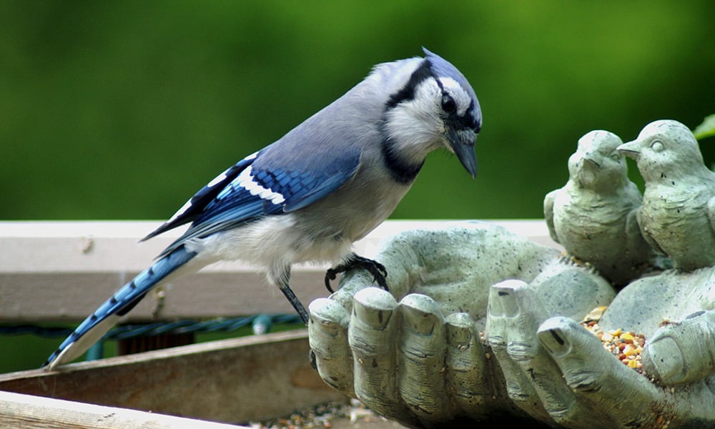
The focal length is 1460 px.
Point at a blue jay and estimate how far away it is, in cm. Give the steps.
Position in the image: (312, 185)
Edges: (47, 360), (469, 85)
Size in the image = √((469 - 47)² + (360 - 85)²) = 504 px
Actual size ≈ 26.7 cm
Depth = focal length × actual size / size in the image = 1460 × 26.7 / 504 = 77.3 cm
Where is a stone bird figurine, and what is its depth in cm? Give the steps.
Position in the image: (600, 211)
Edges: (582, 137), (619, 284)
Size in the image = √((619 - 582)² + (284 - 137)²) = 152 px
Actual size ≈ 7.3 cm
Depth = focal length × actual size / size in the image = 1460 × 7.3 / 152 = 70.1 cm
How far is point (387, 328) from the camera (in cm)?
59.5
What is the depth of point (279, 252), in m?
0.78
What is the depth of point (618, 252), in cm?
71.0
